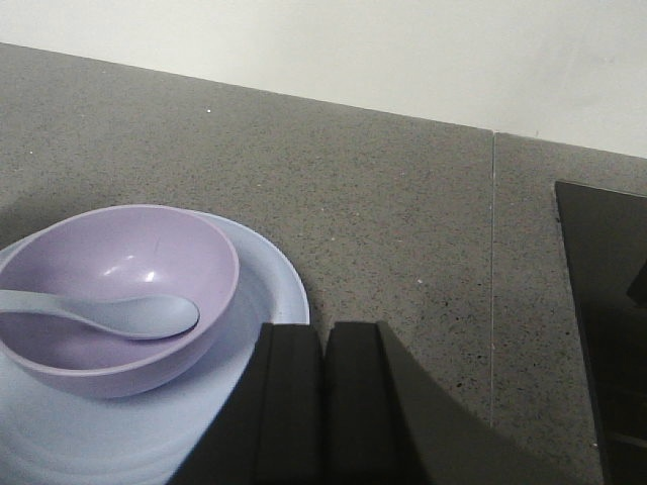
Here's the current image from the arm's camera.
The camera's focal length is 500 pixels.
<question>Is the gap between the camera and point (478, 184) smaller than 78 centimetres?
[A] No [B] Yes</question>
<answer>[B]</answer>
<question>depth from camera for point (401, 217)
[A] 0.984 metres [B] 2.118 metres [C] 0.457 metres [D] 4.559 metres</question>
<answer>[C]</answer>
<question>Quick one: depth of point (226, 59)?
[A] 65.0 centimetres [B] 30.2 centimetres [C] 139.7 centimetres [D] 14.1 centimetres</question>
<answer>[A]</answer>
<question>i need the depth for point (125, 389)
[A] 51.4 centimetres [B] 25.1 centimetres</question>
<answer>[B]</answer>
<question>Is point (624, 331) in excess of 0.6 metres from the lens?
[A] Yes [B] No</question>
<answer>[B]</answer>
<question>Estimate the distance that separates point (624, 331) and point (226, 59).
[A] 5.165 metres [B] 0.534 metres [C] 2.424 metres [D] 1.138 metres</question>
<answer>[B]</answer>
